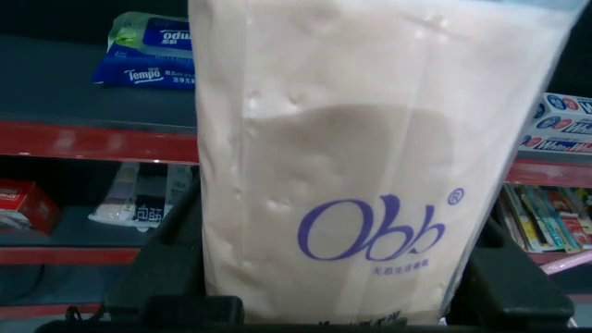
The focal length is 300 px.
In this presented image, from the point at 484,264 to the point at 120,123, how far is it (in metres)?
0.375

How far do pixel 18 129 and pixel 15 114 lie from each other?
1.8 cm

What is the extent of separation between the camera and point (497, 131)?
61 millimetres

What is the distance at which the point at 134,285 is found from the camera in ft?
0.221

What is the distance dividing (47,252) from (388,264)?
0.811 m

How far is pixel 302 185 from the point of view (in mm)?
61

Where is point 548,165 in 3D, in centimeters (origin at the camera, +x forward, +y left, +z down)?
(45.4, -38.4, -0.2)

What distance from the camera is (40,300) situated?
897 mm

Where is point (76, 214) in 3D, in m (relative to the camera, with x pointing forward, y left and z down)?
(0.677, 0.500, 0.109)

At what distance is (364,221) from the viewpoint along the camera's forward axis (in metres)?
0.065

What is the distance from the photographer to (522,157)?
44.4 cm

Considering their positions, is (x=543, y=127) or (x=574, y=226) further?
(x=574, y=226)

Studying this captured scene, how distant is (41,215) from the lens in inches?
24.13

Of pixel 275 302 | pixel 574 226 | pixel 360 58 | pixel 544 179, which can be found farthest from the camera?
pixel 574 226

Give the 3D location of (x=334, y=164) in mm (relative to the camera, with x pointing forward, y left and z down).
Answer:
(59, -8, 0)

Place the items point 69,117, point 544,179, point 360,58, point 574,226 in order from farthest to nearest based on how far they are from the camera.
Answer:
point 574,226 > point 544,179 > point 69,117 > point 360,58

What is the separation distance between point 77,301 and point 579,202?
1.625 metres

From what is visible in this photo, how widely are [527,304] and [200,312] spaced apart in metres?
0.072

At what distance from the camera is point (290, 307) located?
7.6cm

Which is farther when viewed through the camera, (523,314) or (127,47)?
(127,47)

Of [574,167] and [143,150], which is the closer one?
[143,150]

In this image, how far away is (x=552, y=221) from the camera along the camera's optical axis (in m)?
0.891

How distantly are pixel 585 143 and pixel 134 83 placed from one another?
0.636m
